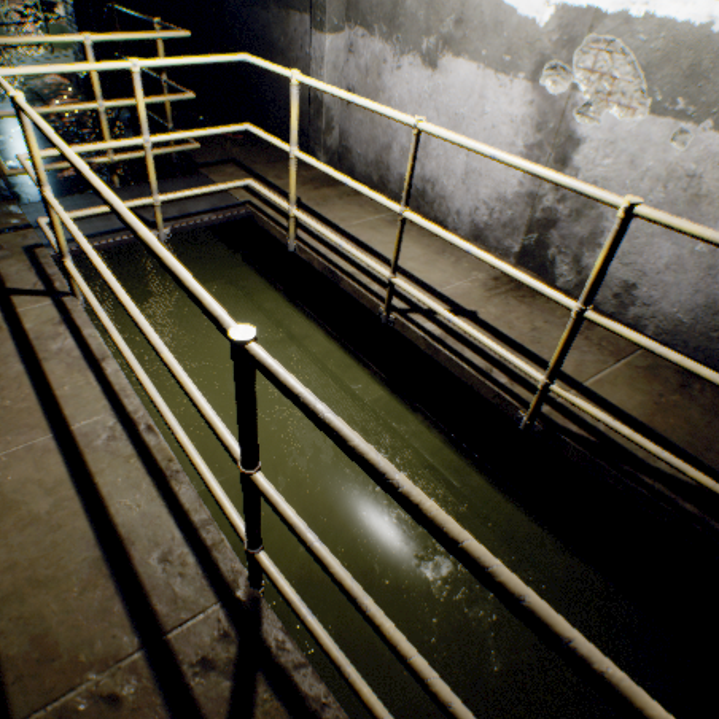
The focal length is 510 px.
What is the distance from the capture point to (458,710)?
110 cm

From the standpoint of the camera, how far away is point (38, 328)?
3.10 m

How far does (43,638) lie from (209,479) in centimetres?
81

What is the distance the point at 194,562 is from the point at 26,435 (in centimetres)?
118

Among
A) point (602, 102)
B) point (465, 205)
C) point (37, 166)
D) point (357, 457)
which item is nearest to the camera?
point (357, 457)

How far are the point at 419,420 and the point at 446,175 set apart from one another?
7.32 feet

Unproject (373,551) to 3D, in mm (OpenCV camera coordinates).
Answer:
(78, 1247, 3262)

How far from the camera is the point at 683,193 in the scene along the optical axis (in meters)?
3.32

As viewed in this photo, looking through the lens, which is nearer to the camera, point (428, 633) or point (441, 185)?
point (428, 633)

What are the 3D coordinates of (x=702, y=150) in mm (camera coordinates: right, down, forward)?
(1960, -1197, 3174)

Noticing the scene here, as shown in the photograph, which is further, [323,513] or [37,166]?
[323,513]

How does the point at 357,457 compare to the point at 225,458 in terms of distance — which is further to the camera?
the point at 225,458

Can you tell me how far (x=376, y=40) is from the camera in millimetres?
4785

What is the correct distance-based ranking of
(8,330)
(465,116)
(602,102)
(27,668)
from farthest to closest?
(465,116)
(602,102)
(8,330)
(27,668)

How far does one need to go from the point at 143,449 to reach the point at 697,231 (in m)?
2.55

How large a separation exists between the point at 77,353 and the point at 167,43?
24.1ft

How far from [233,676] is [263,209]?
4.02m

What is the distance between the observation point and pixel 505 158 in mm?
2550

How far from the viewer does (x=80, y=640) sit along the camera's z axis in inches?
68.6

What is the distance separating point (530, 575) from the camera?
3277mm

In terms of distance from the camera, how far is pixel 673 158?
3.30 metres

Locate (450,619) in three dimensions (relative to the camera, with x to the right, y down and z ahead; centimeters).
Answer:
(53, 154, 298)

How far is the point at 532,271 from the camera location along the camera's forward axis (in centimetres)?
432
